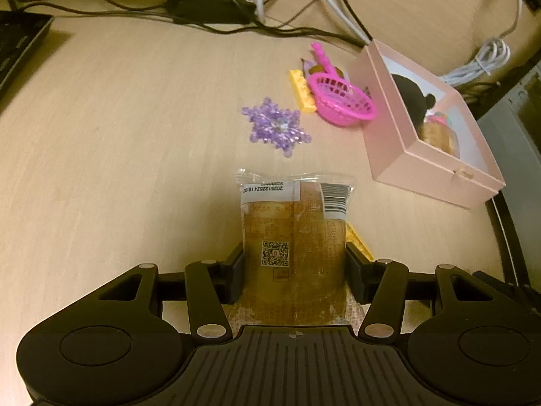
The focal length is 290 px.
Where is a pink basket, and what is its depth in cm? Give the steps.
Location: (345, 108)
Edge pixels: (309, 87), (372, 118)
Size in the image = sqrt((372 - 309)**2 + (118 - 87)**2) = 70 px
Real size ~ 7.1 cm
Depth = focal length * real size / size in the image = 290 * 7.1 / 70 = 29.4 cm
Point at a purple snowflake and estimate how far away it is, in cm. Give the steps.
Location: (278, 127)
Edge pixels: (241, 111), (310, 141)
Size in the image = sqrt((310 - 241)**2 + (141 - 111)**2) = 75 px
Real size ~ 7.0 cm
Depth = focal length * real size / size in the image = 290 * 7.0 / 75 = 27.1 cm
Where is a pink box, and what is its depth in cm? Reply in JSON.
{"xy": [402, 161], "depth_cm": 25.8}
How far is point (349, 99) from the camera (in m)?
0.314
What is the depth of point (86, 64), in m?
0.196
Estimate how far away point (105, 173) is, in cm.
16.3
